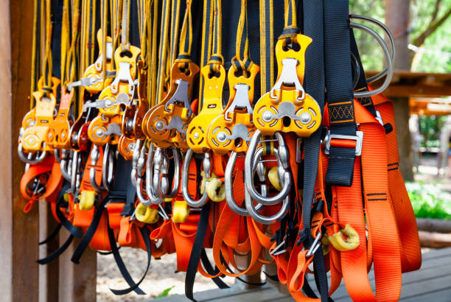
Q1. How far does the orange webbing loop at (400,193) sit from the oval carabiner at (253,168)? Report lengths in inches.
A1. 9.7

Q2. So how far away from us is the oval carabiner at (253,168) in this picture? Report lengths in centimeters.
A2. 89.8

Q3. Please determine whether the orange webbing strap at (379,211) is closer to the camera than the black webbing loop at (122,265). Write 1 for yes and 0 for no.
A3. 1

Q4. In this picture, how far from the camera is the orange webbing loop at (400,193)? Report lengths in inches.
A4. 38.4

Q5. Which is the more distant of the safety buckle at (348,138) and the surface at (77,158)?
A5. surface at (77,158)

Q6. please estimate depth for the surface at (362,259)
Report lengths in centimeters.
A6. 90.0

